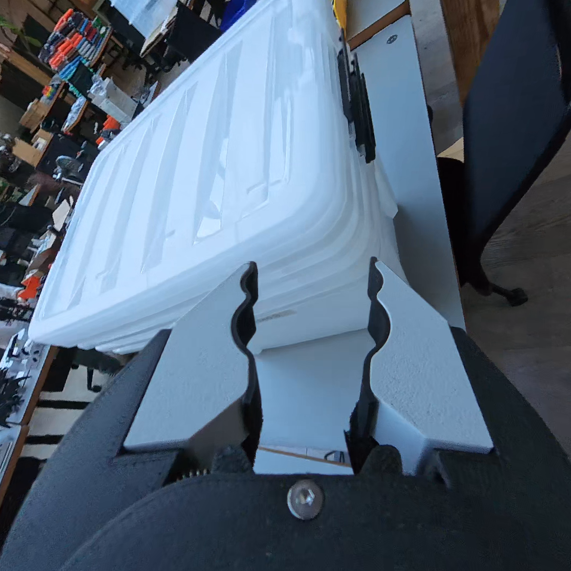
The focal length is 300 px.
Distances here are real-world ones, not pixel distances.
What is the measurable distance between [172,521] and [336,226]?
219 millimetres

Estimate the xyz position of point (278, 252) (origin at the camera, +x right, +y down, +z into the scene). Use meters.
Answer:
(-0.004, -0.027, 0.255)

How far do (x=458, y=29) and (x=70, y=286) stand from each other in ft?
5.051

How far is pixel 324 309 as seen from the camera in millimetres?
428

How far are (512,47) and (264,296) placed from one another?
2.052 ft

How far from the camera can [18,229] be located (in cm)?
332.0

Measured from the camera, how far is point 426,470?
0.061 meters

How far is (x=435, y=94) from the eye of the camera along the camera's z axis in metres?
1.628

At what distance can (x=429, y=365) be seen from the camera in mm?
75

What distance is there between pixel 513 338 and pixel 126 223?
47.85 inches

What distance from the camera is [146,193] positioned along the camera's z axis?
0.427 meters

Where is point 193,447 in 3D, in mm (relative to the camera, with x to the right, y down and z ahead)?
(-19, 34, 65)

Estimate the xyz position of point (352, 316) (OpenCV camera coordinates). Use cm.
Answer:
(11.6, 5.3, 49.7)

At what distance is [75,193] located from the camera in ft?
7.753

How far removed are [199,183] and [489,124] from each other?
0.590 meters

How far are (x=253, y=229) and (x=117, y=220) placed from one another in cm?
30.1

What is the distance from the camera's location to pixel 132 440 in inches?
2.60

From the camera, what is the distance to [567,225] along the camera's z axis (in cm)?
101.6
